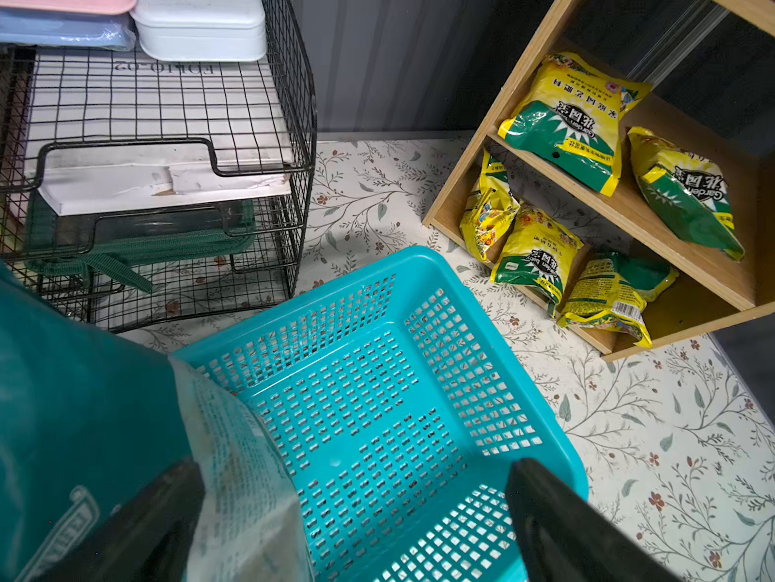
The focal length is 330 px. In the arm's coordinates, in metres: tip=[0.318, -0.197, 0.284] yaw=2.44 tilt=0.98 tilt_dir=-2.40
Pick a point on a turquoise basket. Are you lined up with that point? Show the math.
Turquoise basket: pixel (439, 282)
Where the gripper would land, going straight down: (301, 477)
Offset right in the image: about 0.125 m
Offset up in the image: about 0.168 m
Image right, in the arm's axes = (cos(yaw), sin(yaw)) = (cos(2.44), sin(2.44)) = (-0.764, 0.645)
Image up, in the arm's axes = (-sin(yaw), cos(yaw)) = (-0.645, -0.764)
Move = offset right * image right + offset up * image up = 0.125 * (-0.764, 0.645) + 0.168 * (-0.645, -0.764) = (-0.204, -0.048) m
Target = tip + move = (0.318, -0.197) + (-0.204, -0.048) = (0.114, -0.245) m
Length of the move = sqrt((-0.204)^2 + (-0.048)^2) = 0.210 m
Lined up (within 0.02 m)? 0.210 >= 0.02, so no
